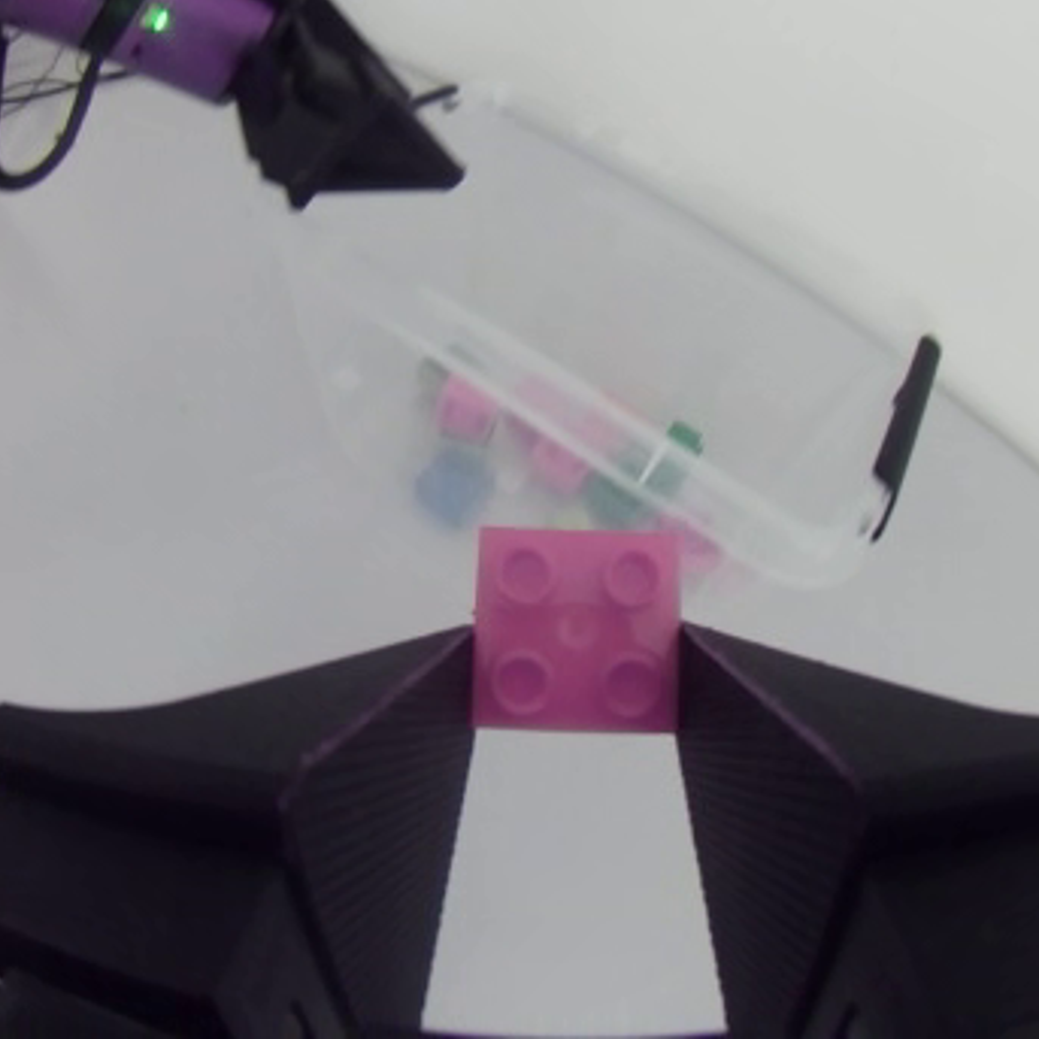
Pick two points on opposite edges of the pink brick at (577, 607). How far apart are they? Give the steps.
True size ≈ 3.0 cm
Edge pixels: (573, 731), (580, 531)
Apparent size = √((580 - 573)² + (731 - 531)²) = 200 px
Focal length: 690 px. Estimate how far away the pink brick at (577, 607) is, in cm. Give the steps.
Depth = focal length · true size / apparent size = 690 · 3.0 / 200 = 10.3 cm
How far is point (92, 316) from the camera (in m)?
0.407
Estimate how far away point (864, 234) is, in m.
0.543
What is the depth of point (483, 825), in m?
0.282
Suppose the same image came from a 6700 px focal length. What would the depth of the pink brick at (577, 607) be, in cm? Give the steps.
Depth = focal length · true size / apparent size = 6700 · 3.0 / 200 = 100.5 cm
